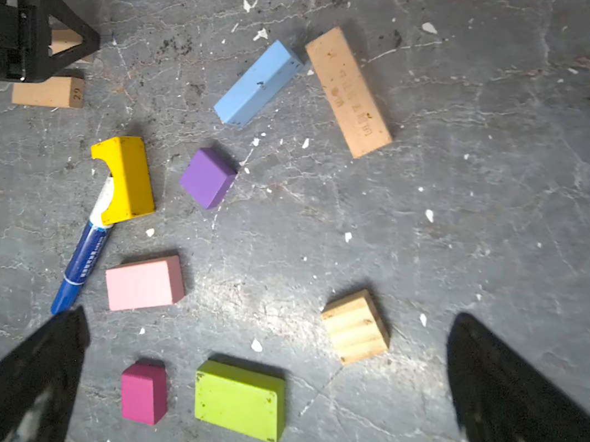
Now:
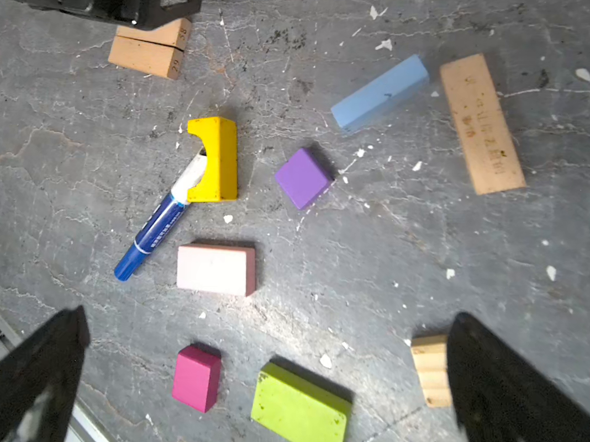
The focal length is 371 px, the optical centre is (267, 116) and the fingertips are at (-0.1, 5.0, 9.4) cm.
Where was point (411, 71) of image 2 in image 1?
[276, 57]
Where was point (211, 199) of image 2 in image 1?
[126, 217]
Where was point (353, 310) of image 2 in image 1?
[272, 292]
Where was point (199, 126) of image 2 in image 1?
[102, 149]
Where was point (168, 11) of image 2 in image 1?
[59, 58]
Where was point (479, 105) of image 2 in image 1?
[343, 75]
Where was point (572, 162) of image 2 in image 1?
[431, 110]
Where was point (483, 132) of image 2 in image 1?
[350, 99]
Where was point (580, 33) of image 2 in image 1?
out of view
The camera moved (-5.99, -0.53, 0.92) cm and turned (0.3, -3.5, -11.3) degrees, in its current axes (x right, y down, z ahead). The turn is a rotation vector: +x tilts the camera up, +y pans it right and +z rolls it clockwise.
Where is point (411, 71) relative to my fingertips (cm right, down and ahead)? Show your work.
In image 1: (276, 57)
Lens distortion: small
Without the rotation = (276, 57) rotated by (-0.3, 3.5, 11.3) degrees = (310, 64)
Parallax in x = 310 - 411 = -101 px
Pixels from centre = 310 - 267 = 43 px
Depth = (focal length × move right - pixels from centre × move ahead) / parallax = (371 × (-5.99) - 43 × 0.92) / (-101) = (-2222.29 - 39.56) / (-101) = -2261.85 / (-101) = 22.4 cm
Right of the camera ≈ 8.8 cm
Down from the camera ≈ -2.6 cm
Offset = (right, down, depth) - fingertips = (8.8, -2.6, 22.4) - (-0.1, 5.0, 9.4) = (8.9, -7.6, 13.0) cm
Between the fingers? no
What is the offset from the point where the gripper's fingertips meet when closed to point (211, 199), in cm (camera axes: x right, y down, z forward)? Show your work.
In image 1: (126, 217)
Lens distortion: small
Without the rotation = (126, 217) rotated by (-0.3, 3.5, 11.3) degrees = (134, 190)
Parallax in x = 134 - 211 = -77 px
Pixels from centre = 134 - 267 = -133 px
Depth = (focal length × move right - pixels from centre × move ahead) / parallax = (371 × (-5.99) - (-133) × 0.92) / (-77) = (-2222.29 - (-122.36)) / (-77) = -2099.93 / (-77) = 27.3 cm
Right of the camera ≈ -4.1 cm
Down from the camera ≈ 5.7 cm
Offset = (right, down, depth) - fingertips = (-4.1, 5.7, 27.3) - (-0.1, 5.0, 9.4) = (-4.0, 0.7, 17.9) cm
Between the fingers? no
